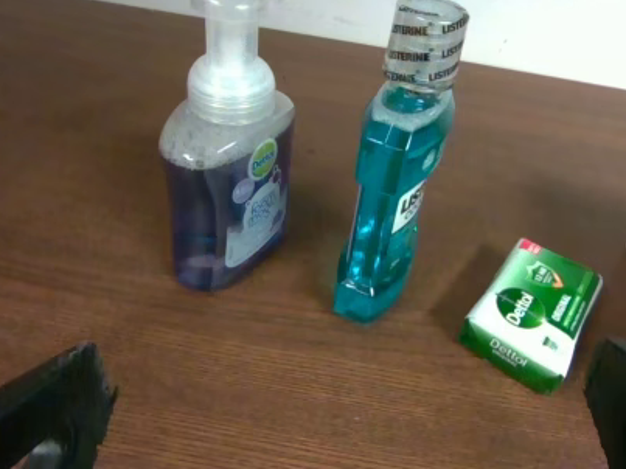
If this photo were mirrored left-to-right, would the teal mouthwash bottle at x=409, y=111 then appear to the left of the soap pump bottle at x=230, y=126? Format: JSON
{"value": "yes"}
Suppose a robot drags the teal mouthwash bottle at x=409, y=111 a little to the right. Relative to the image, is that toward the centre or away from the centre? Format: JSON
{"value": "away from the centre"}
